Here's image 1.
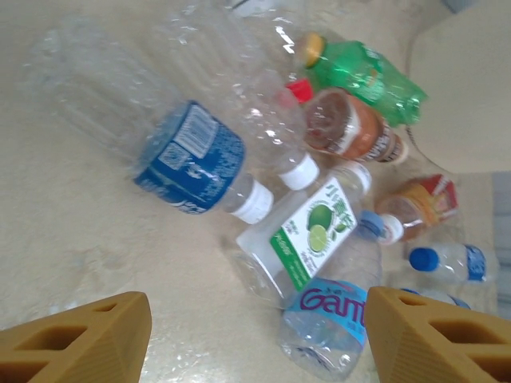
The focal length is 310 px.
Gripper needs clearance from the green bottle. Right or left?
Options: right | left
left
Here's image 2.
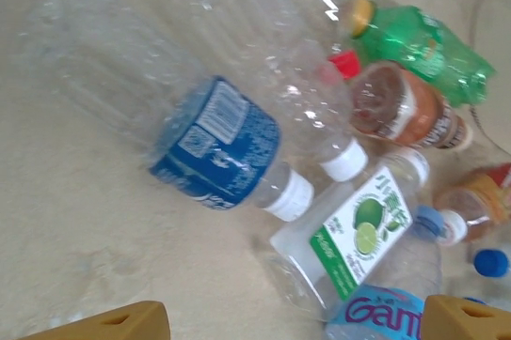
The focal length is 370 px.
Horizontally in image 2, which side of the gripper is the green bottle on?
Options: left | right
right
